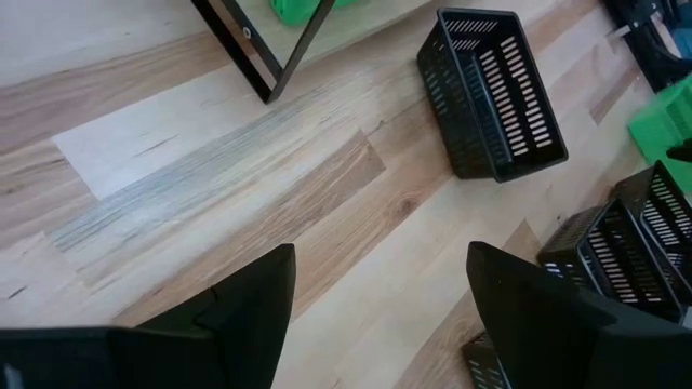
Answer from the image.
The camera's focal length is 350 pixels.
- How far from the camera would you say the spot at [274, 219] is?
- 25 cm
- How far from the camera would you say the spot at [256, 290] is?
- 7 cm
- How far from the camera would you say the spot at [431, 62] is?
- 32 cm
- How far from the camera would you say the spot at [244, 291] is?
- 7 cm
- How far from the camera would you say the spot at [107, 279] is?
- 20 cm
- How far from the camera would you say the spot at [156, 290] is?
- 21 cm
